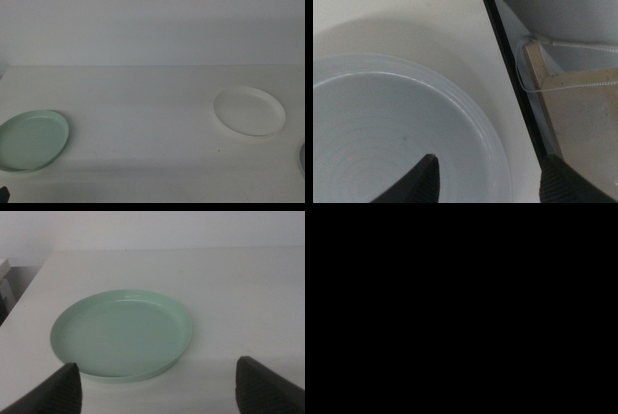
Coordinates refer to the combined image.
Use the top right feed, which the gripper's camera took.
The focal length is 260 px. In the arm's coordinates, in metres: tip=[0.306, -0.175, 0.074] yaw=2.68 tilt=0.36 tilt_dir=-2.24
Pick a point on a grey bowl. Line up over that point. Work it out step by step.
Grey bowl: pixel (380, 138)
Spot straight below the gripper: (478, 150)
Offset right in the picture ≈ -0.068 m
Offset up in the picture ≈ 0.009 m
Picture right, in the arm's axes = (cos(yaw), sin(yaw)) = (cos(2.68), sin(2.68)) = (-0.895, 0.445)
Picture up, in the arm's axes = (-sin(yaw), cos(yaw)) = (-0.445, -0.895)
Move = offset right × picture right + offset up × picture up = -0.068 × (-0.895, 0.445) + 0.009 × (-0.445, -0.895) = (0.057, -0.038) m
Target = tip + move = (0.306, -0.175) + (0.057, -0.038) = (0.363, -0.213) m
Distance to move = √(0.057² + (-0.038)²) = 0.069 m
Lined up before moving (within 0.02 m)? 0.069 ≥ 0.02, so no
